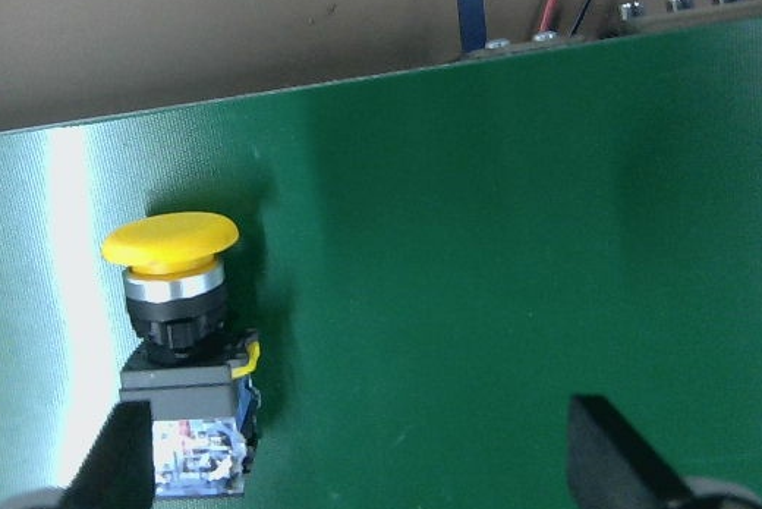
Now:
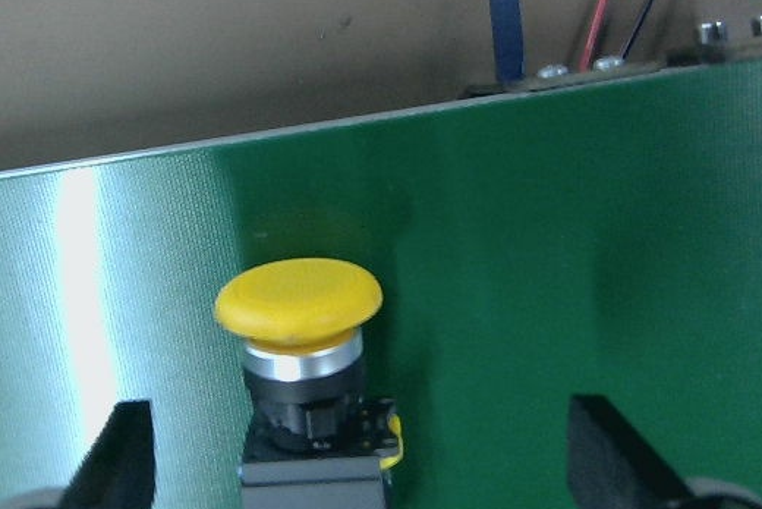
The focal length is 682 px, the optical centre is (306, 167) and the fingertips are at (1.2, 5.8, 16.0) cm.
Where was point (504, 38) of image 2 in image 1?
[469, 23]
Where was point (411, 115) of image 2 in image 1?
[377, 78]
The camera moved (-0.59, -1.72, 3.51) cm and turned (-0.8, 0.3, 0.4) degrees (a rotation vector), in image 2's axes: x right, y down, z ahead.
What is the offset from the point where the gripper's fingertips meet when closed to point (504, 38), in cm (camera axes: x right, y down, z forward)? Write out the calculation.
Match in image 1: (469, 23)
Lens distortion: small
Without the rotation = (469, 23) rotated by (0.8, -0.3, -0.4) degrees = (465, 12)
Shift in x = 465 - 504 = -39 px
Pixels from centre = 465 - 306 = 159 px
Depth = (focal length * move right - pixels from centre * move ahead) / shift = (682 * (-0.59) - 159 * 3.51) / (-39) = (-402.38 - 558.09) / (-39) = -960.47 / (-39) = 24.6 cm
Right of the camera = (x - centre x) * depth / focal length = (504 - 306) * 24.6 / 682 = 7.1 cm
Down from the camera = (y - centre y) * depth / focal length = (38 - 167) * 24.6 / 682 = -4.7 cm
Offset = (right, down, depth) - fingertips = (7.1, -4.7, 24.6) - (1.2, 5.8, 16.0) = (5.9, -10.5, 8.6) cm
Between the fingers? no
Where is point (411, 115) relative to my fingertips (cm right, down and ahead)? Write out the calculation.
Match in image 1: (377, 78)
Lens distortion: small
Without the rotation = (377, 78) rotated by (0.8, -0.3, -0.4) degrees = (373, 68)
Shift in y = 68 - 115 = -47 px
Pixels from centre = 68 - 167 = -99 px
Depth = (focal length * move down - pixels from centre * move ahead) / shift = (682 * (-1.72) - (-99) * 3.51) / (-47) = (-1173.04 - (-347.49)) / (-47) = -825.55 / (-47) = 17.6 cm
Right of the camera = (x - centre x) * depth / focal length = (411 - 306) * 17.6 / 682 = 2.7 cm
Down from the camera = (y - centre y) * depth / focal length = (115 - 167) * 17.6 / 682 = -1.3 cm
Offset = (right, down, depth) - fingertips = (2.7, -1.3, 17.6) - (1.2, 5.8, 16.0) = (1.5, -7.1, 1.6) cm
Between the fingers? no
